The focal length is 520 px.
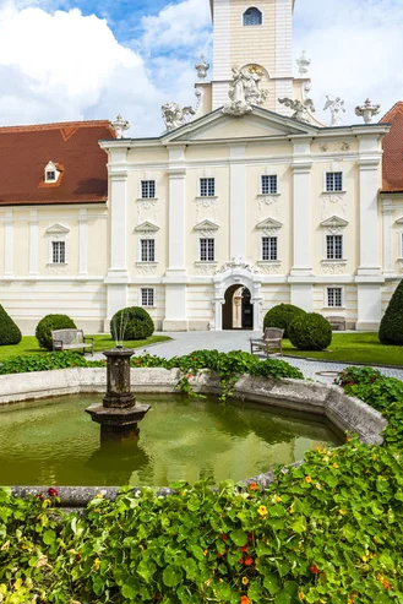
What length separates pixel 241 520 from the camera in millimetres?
3548

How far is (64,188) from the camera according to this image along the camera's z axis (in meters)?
32.9

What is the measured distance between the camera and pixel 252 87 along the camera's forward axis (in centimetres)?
3130

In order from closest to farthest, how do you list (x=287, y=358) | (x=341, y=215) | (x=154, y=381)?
(x=154, y=381) → (x=287, y=358) → (x=341, y=215)

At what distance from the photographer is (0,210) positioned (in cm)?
3285

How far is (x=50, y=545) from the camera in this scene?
3.80m

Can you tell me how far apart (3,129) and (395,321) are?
30.8m

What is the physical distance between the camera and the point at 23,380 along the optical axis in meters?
10.4

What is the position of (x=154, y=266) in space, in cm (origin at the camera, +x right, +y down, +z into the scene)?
(-279, -213, 3110)

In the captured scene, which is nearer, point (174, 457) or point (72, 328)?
point (174, 457)

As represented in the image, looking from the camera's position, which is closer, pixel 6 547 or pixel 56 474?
pixel 6 547

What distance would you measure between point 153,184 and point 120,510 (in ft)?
95.2

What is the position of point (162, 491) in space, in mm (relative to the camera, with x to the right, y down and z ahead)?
(-329, 1592, 4328)

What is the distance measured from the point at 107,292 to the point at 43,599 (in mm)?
28184

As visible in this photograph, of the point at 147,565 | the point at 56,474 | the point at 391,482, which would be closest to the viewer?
the point at 147,565

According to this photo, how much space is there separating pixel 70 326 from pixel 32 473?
14842 mm

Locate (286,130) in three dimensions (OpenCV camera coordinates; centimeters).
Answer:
(486, -986, 3003)

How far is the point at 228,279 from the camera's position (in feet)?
98.7

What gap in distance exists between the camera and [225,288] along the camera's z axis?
30.1 m

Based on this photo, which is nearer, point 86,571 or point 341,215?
point 86,571

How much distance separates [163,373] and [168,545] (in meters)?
7.68

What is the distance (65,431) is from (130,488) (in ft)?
14.4

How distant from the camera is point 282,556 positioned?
3391mm
